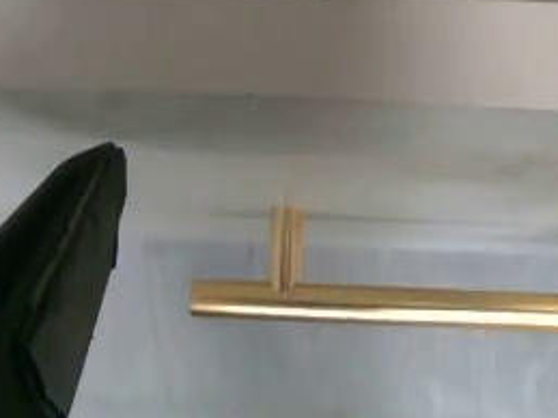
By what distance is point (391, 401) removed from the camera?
0.62 metres

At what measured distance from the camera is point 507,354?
2.040 ft

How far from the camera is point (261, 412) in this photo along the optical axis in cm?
63.5

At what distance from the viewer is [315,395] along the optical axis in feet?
2.07

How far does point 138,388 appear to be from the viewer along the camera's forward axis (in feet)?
2.14

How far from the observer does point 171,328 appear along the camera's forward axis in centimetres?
66.0

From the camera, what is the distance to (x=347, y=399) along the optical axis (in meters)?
0.63

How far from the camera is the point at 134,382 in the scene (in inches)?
25.71

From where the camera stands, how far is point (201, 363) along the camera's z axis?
0.65 meters
